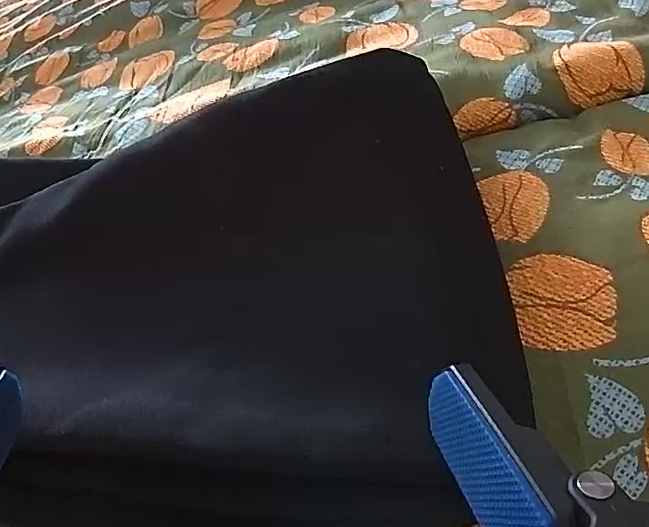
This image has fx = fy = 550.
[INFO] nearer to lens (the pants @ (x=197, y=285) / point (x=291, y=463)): point (x=291, y=463)
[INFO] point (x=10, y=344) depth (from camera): 7.7 inches
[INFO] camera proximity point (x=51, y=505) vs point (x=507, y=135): point (x=51, y=505)
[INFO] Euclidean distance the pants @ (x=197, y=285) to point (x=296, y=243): 1.5 inches
